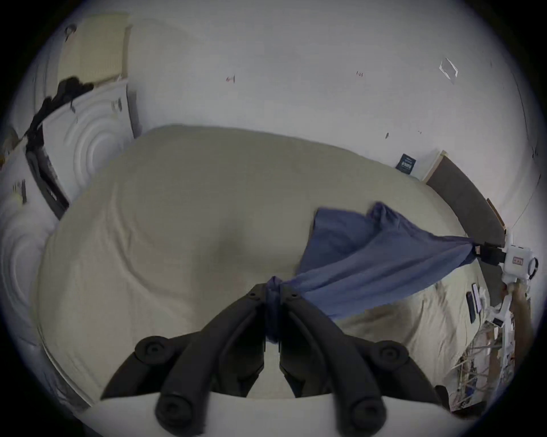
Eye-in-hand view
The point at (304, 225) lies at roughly 36.8 cm from the camera.
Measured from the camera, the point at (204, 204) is 35.5 cm away.
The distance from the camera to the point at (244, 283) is 25.6 cm.
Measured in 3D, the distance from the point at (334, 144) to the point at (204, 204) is 85.7 cm.
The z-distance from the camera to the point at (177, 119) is 74.2 cm.
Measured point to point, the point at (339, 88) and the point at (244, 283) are 97.4 cm apart.
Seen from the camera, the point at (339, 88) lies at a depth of 63.0 cm.
